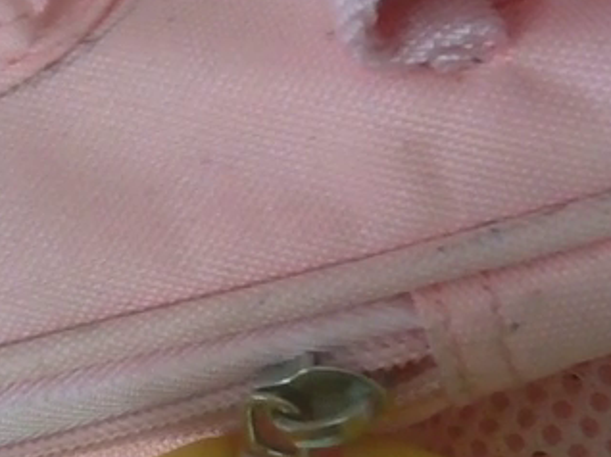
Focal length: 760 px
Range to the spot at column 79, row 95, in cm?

From the viewpoint of this photo, the spot at column 79, row 95 is 8.7 cm away.

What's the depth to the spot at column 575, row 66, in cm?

The spot at column 575, row 66 appears at a camera distance of 7.6 cm.

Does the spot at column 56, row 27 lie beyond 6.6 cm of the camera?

yes

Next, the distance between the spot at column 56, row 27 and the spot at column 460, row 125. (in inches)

The real-world distance between the spot at column 56, row 27 and the spot at column 460, row 125 is approximately 1.9 in.

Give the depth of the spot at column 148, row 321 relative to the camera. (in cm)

The depth of the spot at column 148, row 321 is 8.4 cm.

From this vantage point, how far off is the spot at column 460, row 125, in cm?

Looking through the camera, the spot at column 460, row 125 is about 7.8 cm away.

